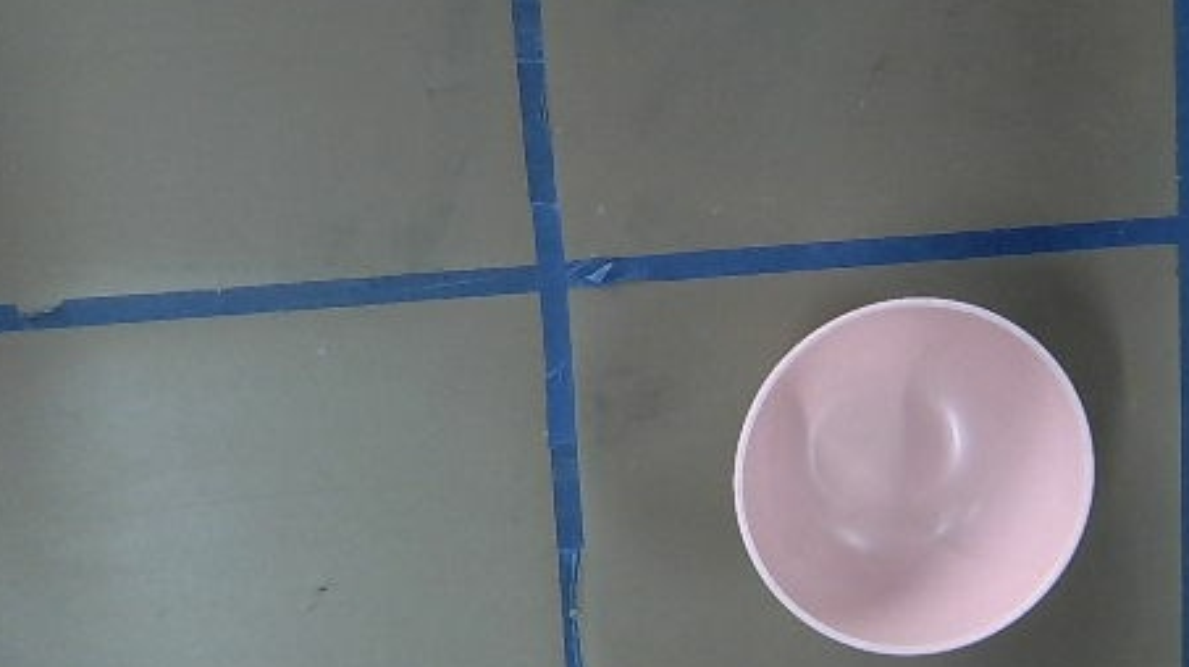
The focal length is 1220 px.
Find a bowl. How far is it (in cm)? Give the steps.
Pixel: (912, 455)
Edge pixels: (914, 300), (914, 652)
Size in the image = 652 - 300 = 352 px
Real size ≈ 11.7 cm
Distance from the camera = focal length * real size / size in the image = 1220 * 11.7 / 352 = 40.6 cm
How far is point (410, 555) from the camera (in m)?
0.446
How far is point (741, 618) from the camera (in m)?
0.457
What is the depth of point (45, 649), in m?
0.443
